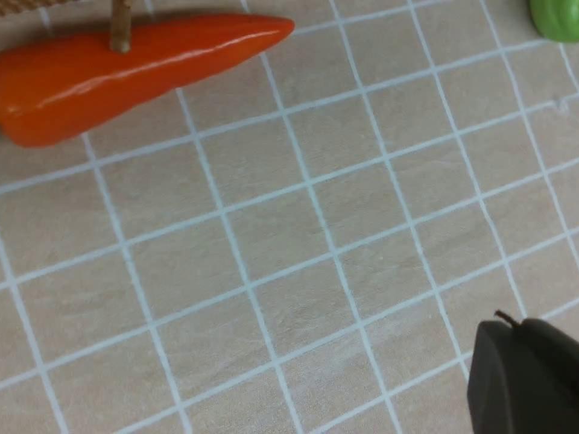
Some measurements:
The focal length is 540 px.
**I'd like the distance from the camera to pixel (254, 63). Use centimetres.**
Roughly 28.5 cm from the viewpoint.

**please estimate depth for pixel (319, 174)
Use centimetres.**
It's roughly 28.4 cm from the lens.

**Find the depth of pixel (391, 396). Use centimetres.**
Somewhere near 27.5 cm.

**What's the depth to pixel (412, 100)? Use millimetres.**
Somewhere near 307 mm.

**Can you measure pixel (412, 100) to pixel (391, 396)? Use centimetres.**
That's roughly 16.1 cm.

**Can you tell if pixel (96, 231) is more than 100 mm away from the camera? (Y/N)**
Y

